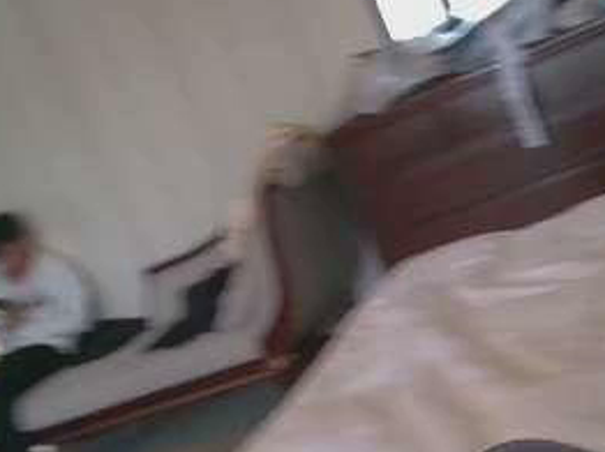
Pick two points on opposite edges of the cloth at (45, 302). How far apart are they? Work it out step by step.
True span ≈ 42.6 cm
Edges: (45, 252), (45, 344)
Apparent span = 344 - 252 = 92 px
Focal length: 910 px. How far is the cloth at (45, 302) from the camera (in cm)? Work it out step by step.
Depth = focal length * true span / apparent span = 910 * 42.6 / 92 = 421.4 cm
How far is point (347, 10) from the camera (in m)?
3.465
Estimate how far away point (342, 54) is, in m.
3.529
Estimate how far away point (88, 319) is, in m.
4.097
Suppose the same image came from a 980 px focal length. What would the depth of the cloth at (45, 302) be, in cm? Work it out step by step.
Depth = focal length * true span / apparent span = 980 * 42.6 / 92 = 453.8 cm
